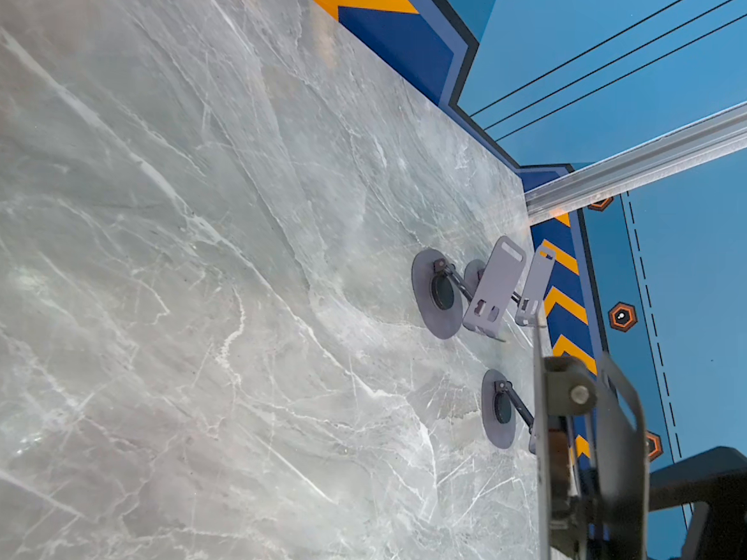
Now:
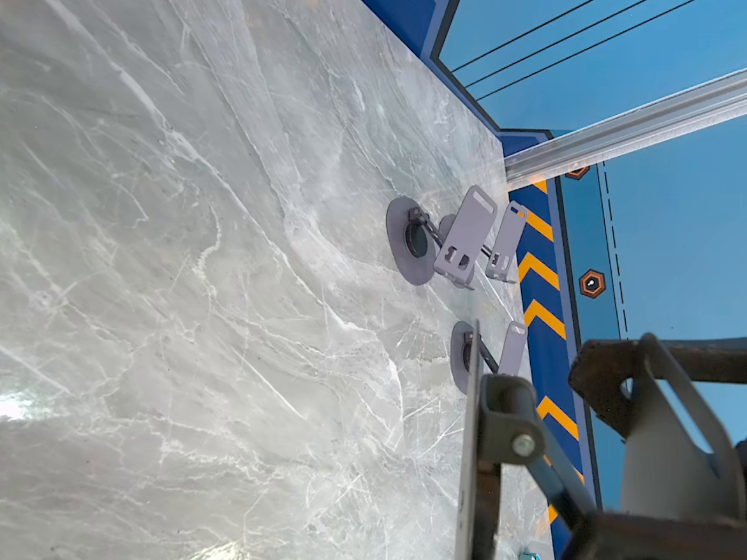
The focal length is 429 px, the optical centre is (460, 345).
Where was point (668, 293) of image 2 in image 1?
[704, 324]
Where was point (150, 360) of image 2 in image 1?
[172, 466]
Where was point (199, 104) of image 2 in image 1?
[221, 184]
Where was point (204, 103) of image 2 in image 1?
[226, 182]
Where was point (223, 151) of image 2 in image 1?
[246, 229]
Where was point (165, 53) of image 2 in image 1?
[186, 136]
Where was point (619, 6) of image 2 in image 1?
[639, 41]
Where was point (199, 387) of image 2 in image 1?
[224, 487]
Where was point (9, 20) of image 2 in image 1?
[27, 125]
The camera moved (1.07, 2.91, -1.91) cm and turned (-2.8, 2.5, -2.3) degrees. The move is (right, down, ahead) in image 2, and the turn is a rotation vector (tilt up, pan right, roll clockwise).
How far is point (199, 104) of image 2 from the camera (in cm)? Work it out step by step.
Match in image 1: (221, 184)
Lens distortion: small, but non-square pixels can throw off triangulation
Depth by eye: about 24.8 cm
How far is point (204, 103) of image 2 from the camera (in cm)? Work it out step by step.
Match in image 1: (226, 182)
Lens distortion: small, but non-square pixels can throw off triangulation
Depth by eye: about 25.1 cm
